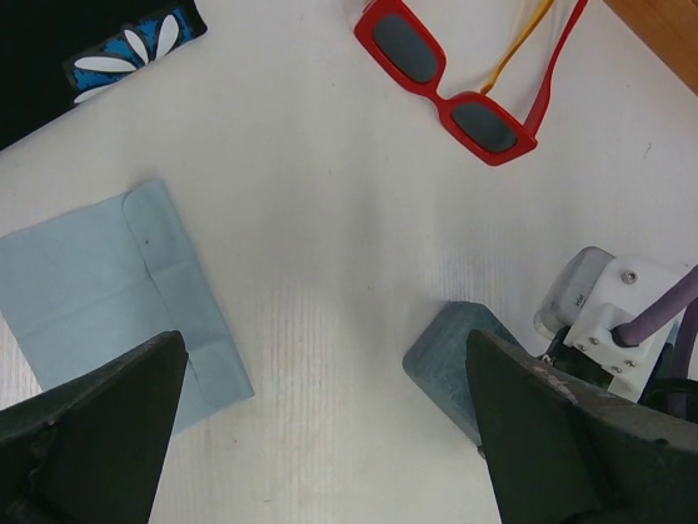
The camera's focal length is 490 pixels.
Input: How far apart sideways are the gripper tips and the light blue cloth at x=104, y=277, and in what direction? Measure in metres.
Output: Left: 0.122 metres.
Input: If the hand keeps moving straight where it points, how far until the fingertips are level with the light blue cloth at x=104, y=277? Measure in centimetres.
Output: 9.2 centimetres.
